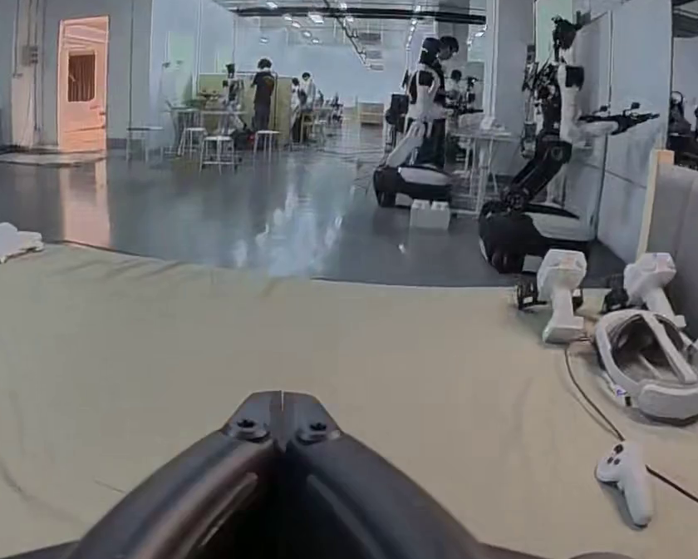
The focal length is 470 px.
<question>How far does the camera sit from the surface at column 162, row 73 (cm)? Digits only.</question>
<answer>620.3</answer>
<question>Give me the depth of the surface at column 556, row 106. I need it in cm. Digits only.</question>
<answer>244.3</answer>
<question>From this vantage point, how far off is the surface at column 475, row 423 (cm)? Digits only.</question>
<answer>68.3</answer>
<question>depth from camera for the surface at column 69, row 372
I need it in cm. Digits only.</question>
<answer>67.4</answer>
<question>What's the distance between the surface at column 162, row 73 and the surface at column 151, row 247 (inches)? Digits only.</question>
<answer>181.5</answer>
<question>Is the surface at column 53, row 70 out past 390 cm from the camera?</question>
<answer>yes</answer>
